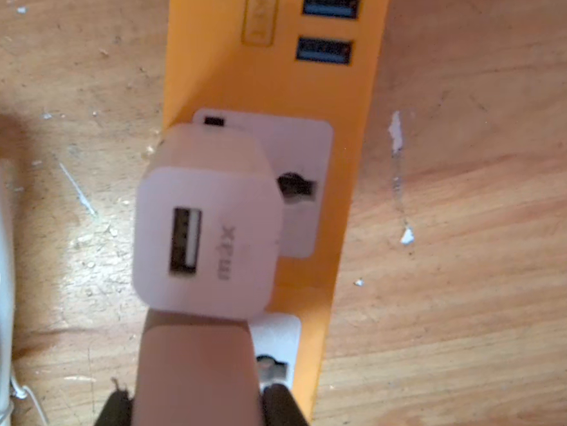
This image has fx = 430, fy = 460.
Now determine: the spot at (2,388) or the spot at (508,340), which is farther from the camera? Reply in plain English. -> The spot at (508,340) sits farther back.
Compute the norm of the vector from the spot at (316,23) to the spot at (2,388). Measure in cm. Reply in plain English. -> About 14.5 cm, straight-line.
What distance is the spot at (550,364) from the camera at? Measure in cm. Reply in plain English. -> It's roughly 17.8 cm from the lens.
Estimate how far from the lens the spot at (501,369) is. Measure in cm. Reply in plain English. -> Roughly 17.7 cm.
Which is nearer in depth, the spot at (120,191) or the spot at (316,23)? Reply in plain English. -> The spot at (316,23) is in front.
